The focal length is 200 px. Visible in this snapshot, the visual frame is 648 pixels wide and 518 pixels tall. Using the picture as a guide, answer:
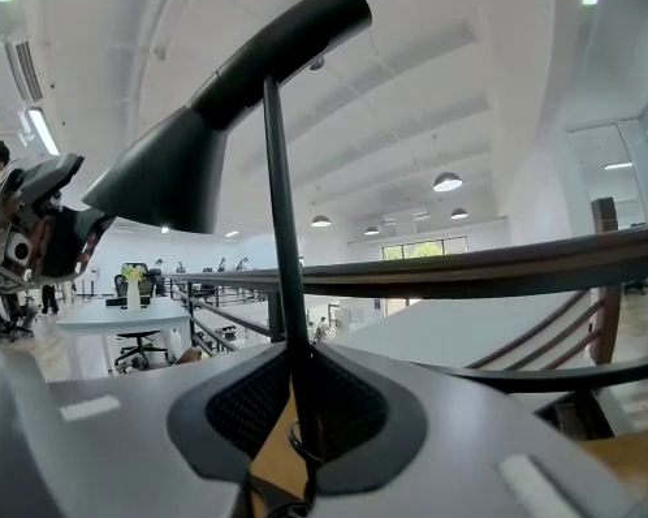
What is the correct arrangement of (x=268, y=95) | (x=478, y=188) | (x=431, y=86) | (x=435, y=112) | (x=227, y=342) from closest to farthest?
(x=268, y=95) → (x=227, y=342) → (x=431, y=86) → (x=435, y=112) → (x=478, y=188)

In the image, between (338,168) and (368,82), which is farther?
(338,168)

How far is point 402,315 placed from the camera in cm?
177.7

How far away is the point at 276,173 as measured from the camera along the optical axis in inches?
4.30

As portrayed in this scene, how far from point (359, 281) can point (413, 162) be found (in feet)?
17.25

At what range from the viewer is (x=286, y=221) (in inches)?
4.34

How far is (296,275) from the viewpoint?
111mm

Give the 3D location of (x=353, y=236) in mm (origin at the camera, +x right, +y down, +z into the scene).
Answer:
(975, -751, 6496)

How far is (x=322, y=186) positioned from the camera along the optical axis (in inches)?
221.45

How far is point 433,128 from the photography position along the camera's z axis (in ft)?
10.76

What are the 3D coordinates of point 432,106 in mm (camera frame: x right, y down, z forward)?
(2106, -2789, 2883)

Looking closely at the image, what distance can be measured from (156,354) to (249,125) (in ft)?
13.37

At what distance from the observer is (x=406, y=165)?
15.345ft

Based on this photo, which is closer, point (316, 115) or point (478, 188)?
point (316, 115)

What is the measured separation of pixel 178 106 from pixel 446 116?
4.80 meters

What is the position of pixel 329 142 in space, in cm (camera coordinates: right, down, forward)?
(17.4, -259.6, 399.7)

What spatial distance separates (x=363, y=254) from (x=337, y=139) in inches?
144.67

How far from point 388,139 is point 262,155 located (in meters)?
2.97

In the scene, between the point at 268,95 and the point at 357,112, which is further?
the point at 357,112

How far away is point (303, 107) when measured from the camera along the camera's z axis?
3.00 meters

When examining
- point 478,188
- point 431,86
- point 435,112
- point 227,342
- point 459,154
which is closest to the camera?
point 227,342

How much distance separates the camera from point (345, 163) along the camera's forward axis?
4.54 metres

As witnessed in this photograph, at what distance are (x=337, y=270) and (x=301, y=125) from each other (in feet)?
13.32
